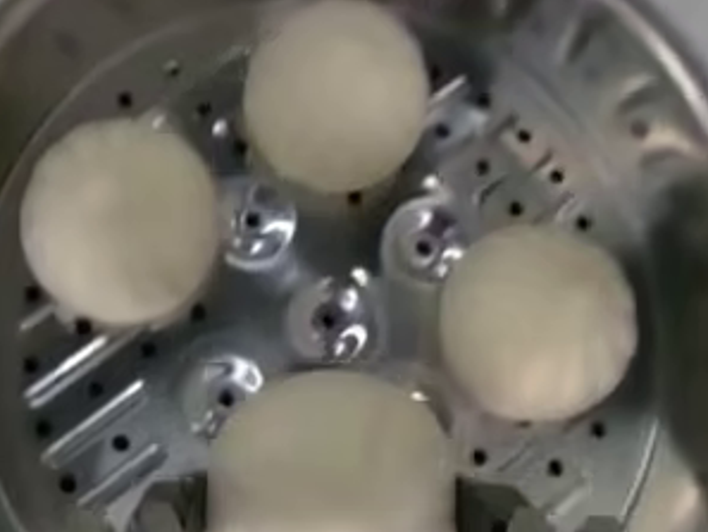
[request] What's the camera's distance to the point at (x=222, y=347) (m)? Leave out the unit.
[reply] 0.306
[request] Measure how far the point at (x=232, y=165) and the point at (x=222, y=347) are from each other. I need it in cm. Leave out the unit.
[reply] 7.6
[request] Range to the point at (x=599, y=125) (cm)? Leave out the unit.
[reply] 32.6
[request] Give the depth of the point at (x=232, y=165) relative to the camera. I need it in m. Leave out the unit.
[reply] 0.325
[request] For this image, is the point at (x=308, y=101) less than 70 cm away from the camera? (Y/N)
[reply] Y
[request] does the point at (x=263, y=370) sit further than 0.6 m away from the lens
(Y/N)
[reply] N
